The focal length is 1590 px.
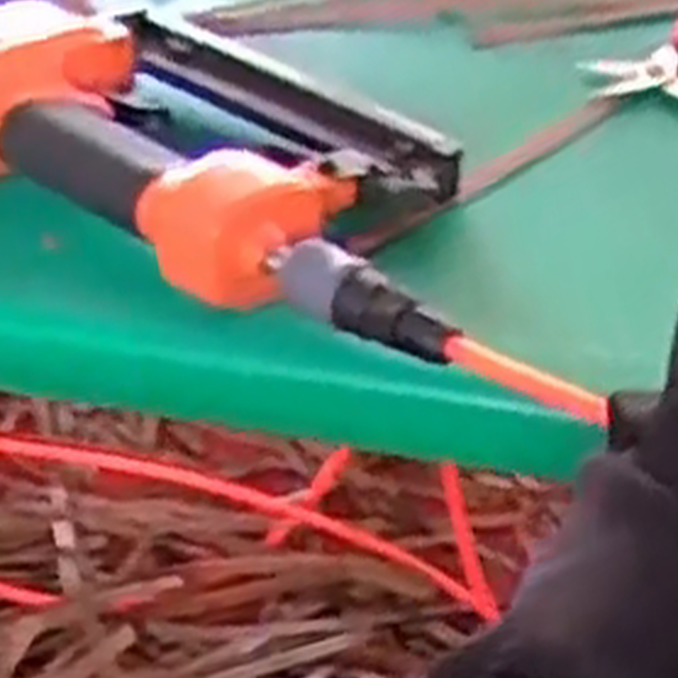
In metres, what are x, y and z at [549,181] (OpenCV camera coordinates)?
(0.089, -0.066, 0.668)

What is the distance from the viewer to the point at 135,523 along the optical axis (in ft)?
3.831

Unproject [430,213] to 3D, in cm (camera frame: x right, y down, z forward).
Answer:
(3.7, -5.1, 64.8)

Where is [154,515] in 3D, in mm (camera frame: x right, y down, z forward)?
(-134, 129, 1166)

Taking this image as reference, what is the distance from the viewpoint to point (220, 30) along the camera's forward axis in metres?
0.745

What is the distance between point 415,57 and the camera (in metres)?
0.735

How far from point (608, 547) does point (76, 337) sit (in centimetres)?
32.9

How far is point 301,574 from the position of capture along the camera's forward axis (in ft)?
3.666

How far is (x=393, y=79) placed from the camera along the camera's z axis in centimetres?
71.6

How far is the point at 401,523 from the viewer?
1153mm

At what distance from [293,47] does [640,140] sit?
16.9cm

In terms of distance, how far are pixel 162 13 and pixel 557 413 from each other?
0.936 feet

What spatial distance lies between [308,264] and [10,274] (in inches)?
5.09

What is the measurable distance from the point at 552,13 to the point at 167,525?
0.540 m

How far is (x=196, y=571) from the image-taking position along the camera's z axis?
3.655 feet

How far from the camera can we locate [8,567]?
1.133m

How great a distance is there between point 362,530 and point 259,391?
0.548 m

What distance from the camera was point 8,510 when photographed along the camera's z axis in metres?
1.195
